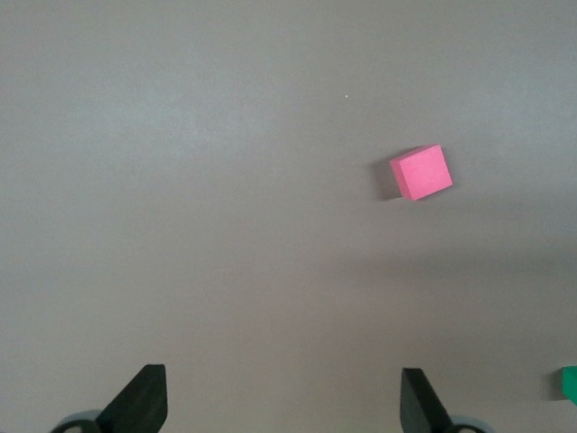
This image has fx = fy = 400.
Do you know how far the fingertips are from the pink foam cube in cm? Just the number.
44.0
